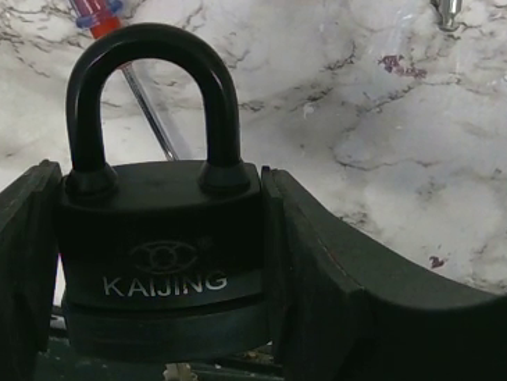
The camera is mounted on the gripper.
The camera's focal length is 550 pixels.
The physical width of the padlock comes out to 0.05 m.
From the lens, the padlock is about 0.13 m away.
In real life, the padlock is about 0.09 m long.
